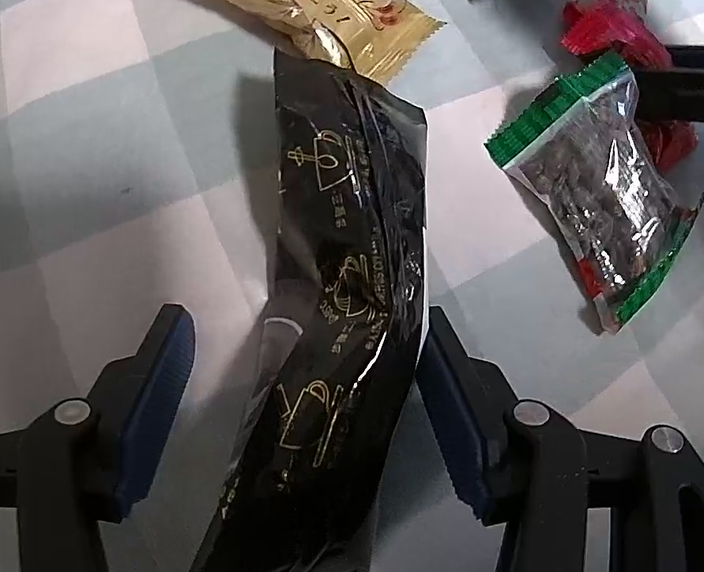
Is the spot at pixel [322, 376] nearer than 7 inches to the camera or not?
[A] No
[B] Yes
[B]
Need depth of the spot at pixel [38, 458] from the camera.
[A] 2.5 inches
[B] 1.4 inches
[A]
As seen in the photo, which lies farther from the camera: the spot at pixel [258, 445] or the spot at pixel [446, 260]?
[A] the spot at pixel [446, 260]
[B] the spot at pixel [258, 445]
[A]
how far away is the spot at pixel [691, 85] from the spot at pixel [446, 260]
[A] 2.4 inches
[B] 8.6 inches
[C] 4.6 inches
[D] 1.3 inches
[C]
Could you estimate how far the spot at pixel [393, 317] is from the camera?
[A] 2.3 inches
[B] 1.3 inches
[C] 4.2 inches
[C]
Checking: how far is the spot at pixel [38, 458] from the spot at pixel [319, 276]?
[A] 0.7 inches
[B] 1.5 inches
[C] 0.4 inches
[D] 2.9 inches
[D]
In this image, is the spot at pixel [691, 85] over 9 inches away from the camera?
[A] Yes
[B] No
[B]
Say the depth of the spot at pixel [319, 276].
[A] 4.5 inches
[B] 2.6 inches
[A]
